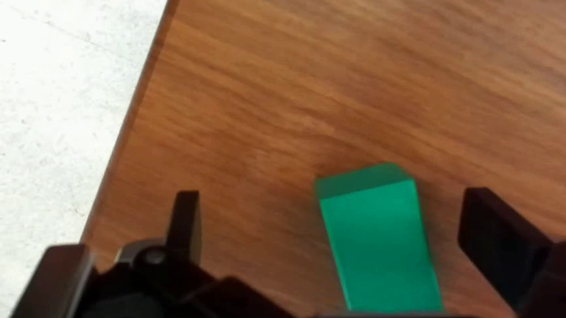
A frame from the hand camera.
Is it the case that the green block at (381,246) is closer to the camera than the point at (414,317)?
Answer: Nope.
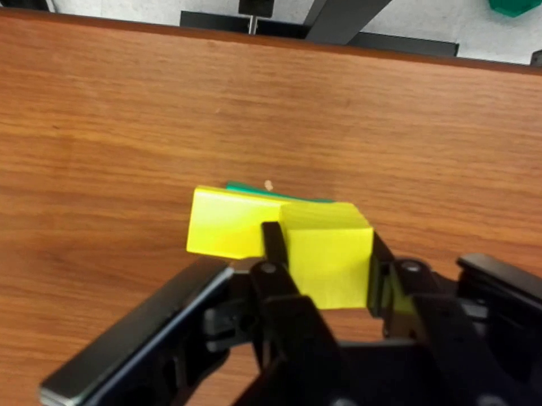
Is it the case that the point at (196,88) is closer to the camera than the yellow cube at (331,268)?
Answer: Nope.
